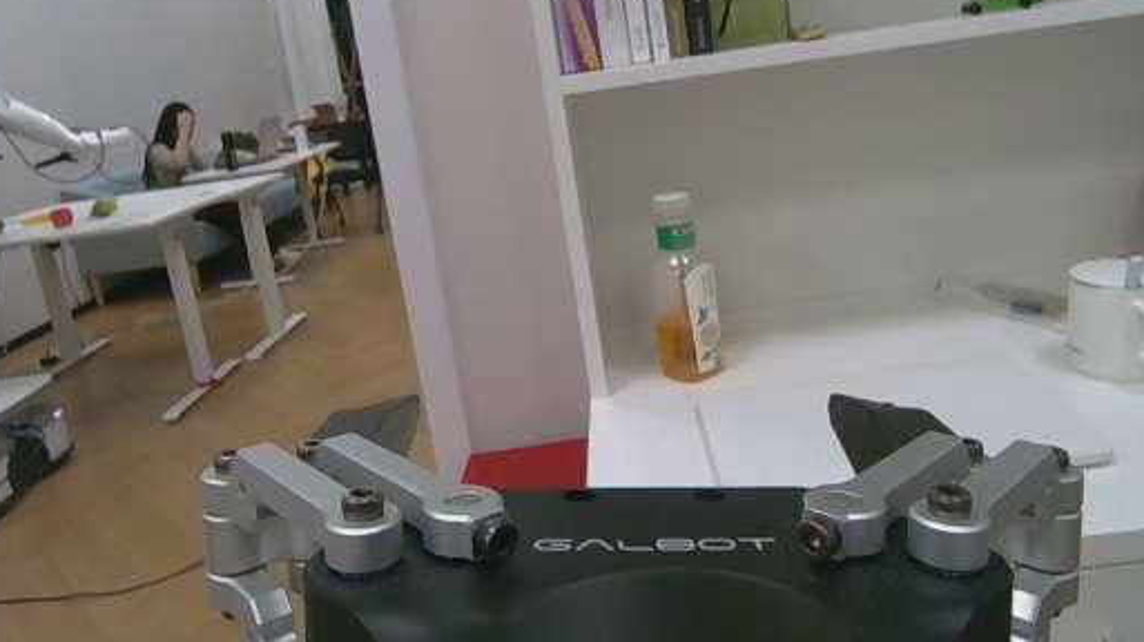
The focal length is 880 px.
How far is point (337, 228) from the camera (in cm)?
627.6
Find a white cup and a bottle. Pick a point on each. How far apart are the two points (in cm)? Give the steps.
White cup: at (1120, 297), depth ≈ 79.0 cm
Bottle: at (683, 281), depth ≈ 92.9 cm
Difference across the image ≈ 38.2 cm
Depth difference = 92.9 - 79.0 = 13.9 cm
Distance = √(difference across the image² + depth difference²) = √(38.2² + 13.9²) = 40.7 cm
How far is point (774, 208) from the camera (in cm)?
114.4
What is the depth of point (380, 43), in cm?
111.8
